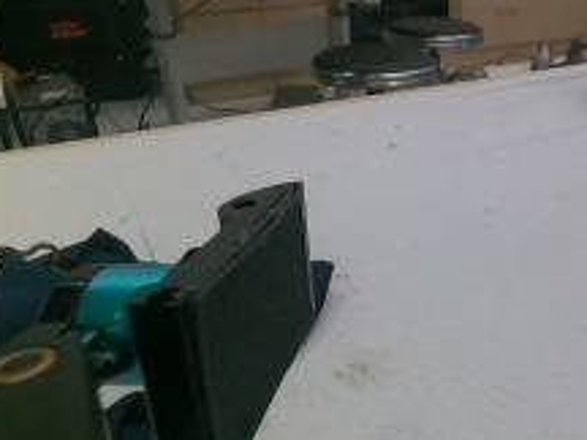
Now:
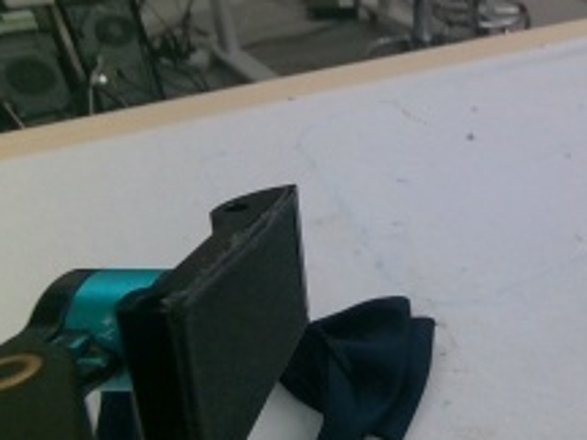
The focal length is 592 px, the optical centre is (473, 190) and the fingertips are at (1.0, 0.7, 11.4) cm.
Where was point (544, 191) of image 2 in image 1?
[459, 180]
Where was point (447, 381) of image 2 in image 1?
[342, 318]
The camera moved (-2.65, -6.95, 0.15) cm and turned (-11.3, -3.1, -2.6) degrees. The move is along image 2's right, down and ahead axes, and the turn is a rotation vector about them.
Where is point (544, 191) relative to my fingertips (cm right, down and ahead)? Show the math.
Same point in image 1: (459, 180)
Lens distortion: small
Without the rotation = (459, 180) rotated by (11.3, 3.1, 2.6) degrees = (494, 61)
Shift in y = 61 - 191 = -130 px
Pixels from centre = 61 - 190 = -129 px
Depth = (focal length × move down - pixels from centre × move ahead) / shift = (592 × (-6.95) - (-129) × 0.15) / (-130) = (-4114.4 - (-19.35)) / (-130) = -4095.05 / (-130) = 31.5 cm
Right of the camera = (x - centre x) × depth / focal length = (544 - 473) × 31.5 / 592 = 3.8 cm
Down from the camera = (y - centre y) × depth / focal length = (191 - 190) × 31.5 / 592 = 0.1 cm
Offset = (right, down, depth) - fingertips = (3.8, 0.1, 31.5) - (1.0, 0.7, 11.4) = (2.8, -0.6, 20.1) cm
Would closing now pinch that exact spot? no
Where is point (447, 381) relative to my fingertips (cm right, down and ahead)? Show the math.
Same point in image 1: (342, 318)
Lens distortion: small
Without the rotation = (342, 318) rotated by (11.3, 3.1, 2.6) degrees = (375, 193)
Shift in y = 193 - 381 = -188 px
Pixels from centre = 193 - 190 = 3 px
Depth = (focal length × move down - pixels from centre × move ahead) / shift = (592 × (-6.95) - 3 × 0.15) / (-188) = (-4114.4 - 0.45) / (-188) = -4114.85 / (-188) = 21.9 cm
Right of the camera = (x - centre x) × depth / focal length = (447 - 473) × 21.9 / 592 = -1.0 cm
Down from the camera = (y - centre y) × depth / focal length = (381 - 190) × 21.9 / 592 = 7.1 cm
Offset = (right, down, depth) - fingertips = (-1.0, 7.1, 21.9) - (1.0, 0.7, 11.4) = (-2.0, 6.4, 10.5) cm
Would closing now pinch that exact spot? no
